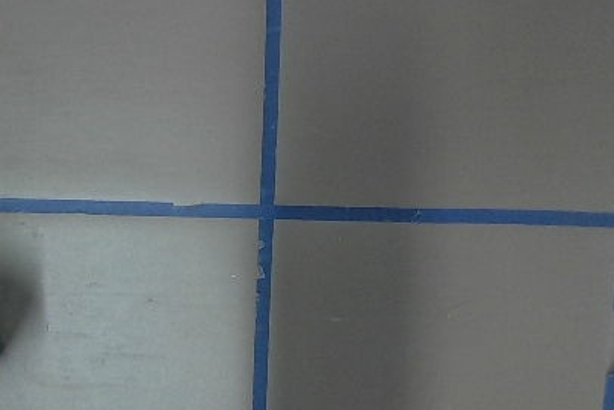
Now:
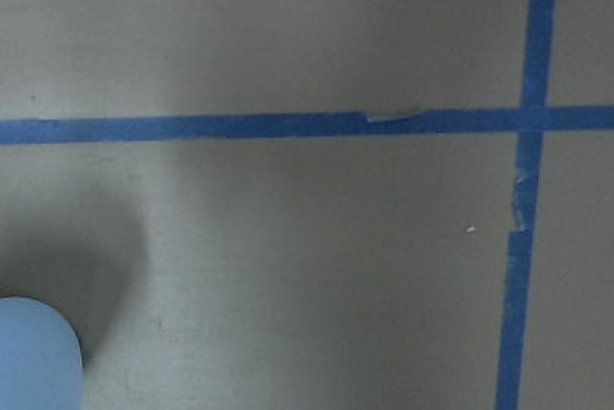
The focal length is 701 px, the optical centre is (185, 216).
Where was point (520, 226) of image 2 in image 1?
[262, 275]
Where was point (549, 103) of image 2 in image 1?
[275, 203]
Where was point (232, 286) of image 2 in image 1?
[93, 305]
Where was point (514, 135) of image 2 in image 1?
[257, 220]
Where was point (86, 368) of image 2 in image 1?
[1, 353]
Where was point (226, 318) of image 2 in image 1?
[89, 325]
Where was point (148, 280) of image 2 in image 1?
[43, 298]
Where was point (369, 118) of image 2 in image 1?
[174, 206]
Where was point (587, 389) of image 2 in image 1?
[311, 382]
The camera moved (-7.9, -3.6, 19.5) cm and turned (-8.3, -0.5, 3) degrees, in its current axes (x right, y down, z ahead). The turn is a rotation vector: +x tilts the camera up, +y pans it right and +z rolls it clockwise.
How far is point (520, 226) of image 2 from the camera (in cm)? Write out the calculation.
Match in image 1: (262, 275)
Lens distortion: small
Corrected for the turn = (262, 275) rotated by (8.3, 0.5, -3) degrees = (268, 169)
Disparity in x = 268 - 520 = -252 px
Pixels from centre = 268 - 185 = 83 px
Depth = (focal length * move right - pixels from centre * move ahead) / disparity = (701 * (-7.9) - 83 * 19.5) / (-252) = (-5537.9 - 1618.5) / (-252) = -7156.4 / (-252) = 28.4 cm
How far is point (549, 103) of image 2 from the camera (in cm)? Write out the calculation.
Match in image 1: (275, 203)
Lens distortion: small
Corrected for the turn = (275, 203) rotated by (8.3, 0.5, -3) degrees = (279, 95)
Disparity in x = 279 - 549 = -270 px
Pixels from centre = 279 - 185 = 94 px
Depth = (focal length * move right - pixels from centre * move ahead) / disparity = (701 * (-7.9) - 94 * 19.5) / (-270) = (-5537.9 - 1833) / (-270) = -7370.9 / (-270) = 27.3 cm
